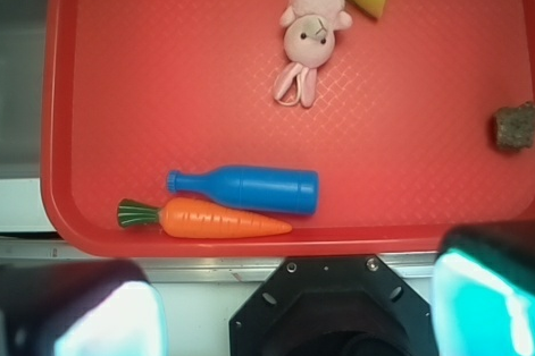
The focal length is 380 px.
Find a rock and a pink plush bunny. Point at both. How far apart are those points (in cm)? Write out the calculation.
Rock: pixel (516, 126), depth ≈ 27.4 cm
Pink plush bunny: pixel (311, 28), depth ≈ 27.4 cm
Gap across the image ≈ 16.9 cm
Depth gap = 27.4 - 27.4 = 0.0 cm
Distance = √(gap across the image² + depth gap²) = √(16.9² + 0.0²) = 16.9 cm
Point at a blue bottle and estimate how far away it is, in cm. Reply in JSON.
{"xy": [245, 191], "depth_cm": 26.8}
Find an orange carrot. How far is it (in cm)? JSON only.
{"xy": [211, 218], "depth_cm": 27.1}
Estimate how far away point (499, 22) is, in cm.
30.8
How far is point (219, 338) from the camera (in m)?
0.282
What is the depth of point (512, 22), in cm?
30.8
